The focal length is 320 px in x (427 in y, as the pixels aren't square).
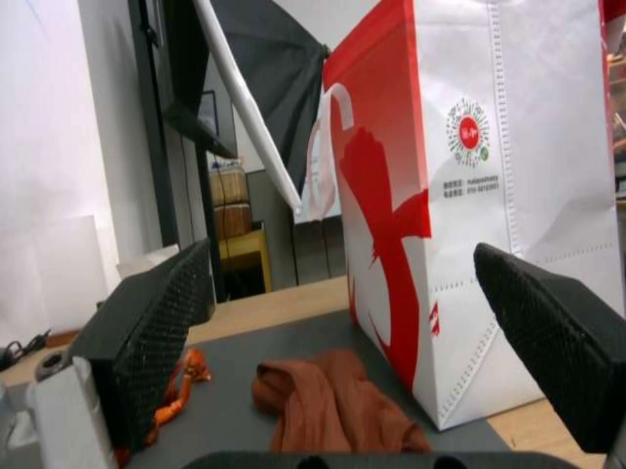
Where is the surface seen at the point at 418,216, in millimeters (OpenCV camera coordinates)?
(87, -11, 263)

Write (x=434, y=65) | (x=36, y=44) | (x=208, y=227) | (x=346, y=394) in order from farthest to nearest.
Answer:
(x=208, y=227) > (x=36, y=44) > (x=346, y=394) > (x=434, y=65)

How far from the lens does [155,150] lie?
970mm

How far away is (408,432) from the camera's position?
0.793 ft

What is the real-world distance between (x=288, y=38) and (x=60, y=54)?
66.5 cm

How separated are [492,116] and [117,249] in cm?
88.8

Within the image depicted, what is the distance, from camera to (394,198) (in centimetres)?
29.3

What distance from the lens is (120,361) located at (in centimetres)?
6.9

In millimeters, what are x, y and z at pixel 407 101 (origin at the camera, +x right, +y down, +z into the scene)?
(76, -82, 260)

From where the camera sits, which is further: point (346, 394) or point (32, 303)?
point (32, 303)

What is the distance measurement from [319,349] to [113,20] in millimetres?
1019

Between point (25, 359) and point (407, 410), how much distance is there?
87.9 cm

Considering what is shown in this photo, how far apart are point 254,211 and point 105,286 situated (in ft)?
6.554

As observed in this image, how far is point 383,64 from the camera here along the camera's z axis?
28.1 cm

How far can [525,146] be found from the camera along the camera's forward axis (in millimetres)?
278

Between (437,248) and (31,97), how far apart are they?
41.26 inches

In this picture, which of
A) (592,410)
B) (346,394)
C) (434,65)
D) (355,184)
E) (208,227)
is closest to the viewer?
(592,410)

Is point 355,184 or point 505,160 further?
point 355,184

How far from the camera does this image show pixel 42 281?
78.8 cm

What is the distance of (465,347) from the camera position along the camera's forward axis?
0.269 meters

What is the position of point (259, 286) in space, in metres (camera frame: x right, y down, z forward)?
(-0.433, 0.313, 2.537)

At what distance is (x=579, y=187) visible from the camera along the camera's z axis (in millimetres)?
288
